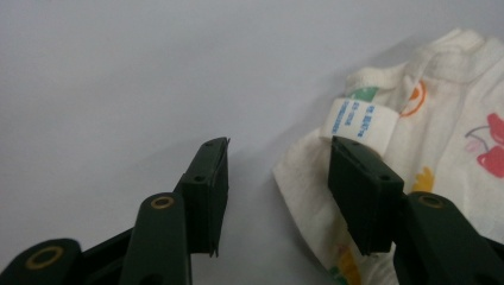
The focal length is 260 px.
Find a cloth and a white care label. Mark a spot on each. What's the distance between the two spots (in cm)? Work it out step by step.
Cloth: at (441, 90), depth ~ 10.7 cm
White care label: at (361, 121), depth ~ 9.9 cm
Offset in the image plane ~ 3.9 cm
Depth offset = 10.7 - 9.9 = 0.8 cm
Straight-line distance = sqrt(offset in the image plane**2 + depth offset**2) = sqrt(3.9**2 + 0.8**2) = 4.0 cm
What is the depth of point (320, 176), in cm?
9.7
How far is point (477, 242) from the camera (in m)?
0.06
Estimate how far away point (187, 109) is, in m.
0.13
